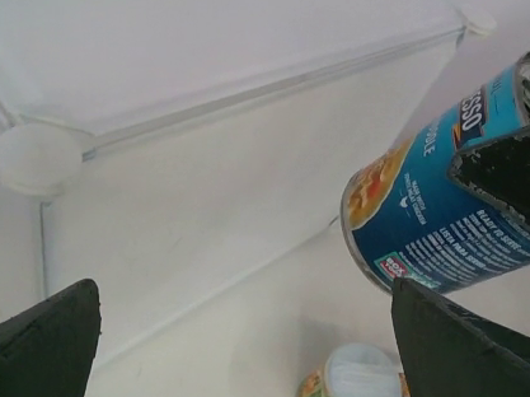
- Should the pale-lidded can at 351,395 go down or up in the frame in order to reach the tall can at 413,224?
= up
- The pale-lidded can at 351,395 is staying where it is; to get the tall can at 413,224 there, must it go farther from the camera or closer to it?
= farther
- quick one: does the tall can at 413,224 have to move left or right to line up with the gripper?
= left
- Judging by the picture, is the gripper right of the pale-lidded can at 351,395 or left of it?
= left
